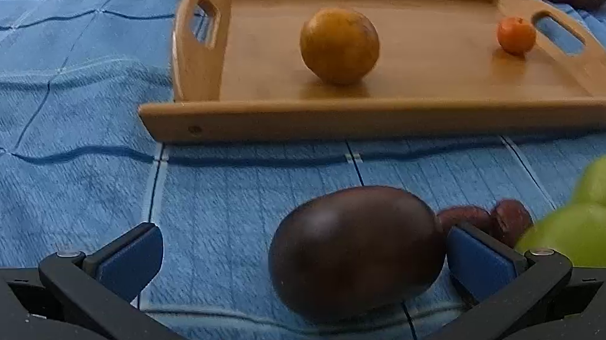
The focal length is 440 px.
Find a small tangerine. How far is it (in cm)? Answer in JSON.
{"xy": [515, 35], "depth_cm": 35.4}
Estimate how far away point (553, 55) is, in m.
0.370
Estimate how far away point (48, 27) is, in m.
0.379
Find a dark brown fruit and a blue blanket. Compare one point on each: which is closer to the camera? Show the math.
Dark brown fruit: at (357, 254), depth ≈ 13.2 cm
Blue blanket: at (13, 101), depth ≈ 28.1 cm
Depths: 13.2 < 28.1
Answer: dark brown fruit
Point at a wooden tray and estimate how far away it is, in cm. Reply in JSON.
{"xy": [428, 116], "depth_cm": 25.9}
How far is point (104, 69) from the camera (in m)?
0.306
